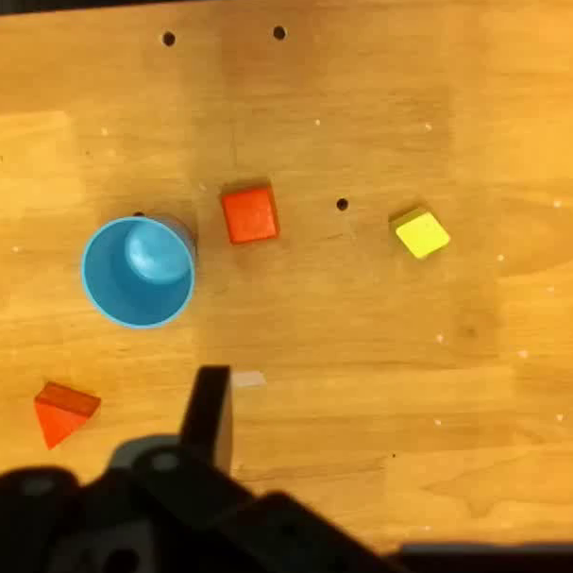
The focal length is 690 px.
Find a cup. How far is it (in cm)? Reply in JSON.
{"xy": [139, 272], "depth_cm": 55.1}
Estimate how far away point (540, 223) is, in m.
0.530
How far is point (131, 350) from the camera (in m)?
0.570
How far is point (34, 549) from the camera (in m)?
0.092
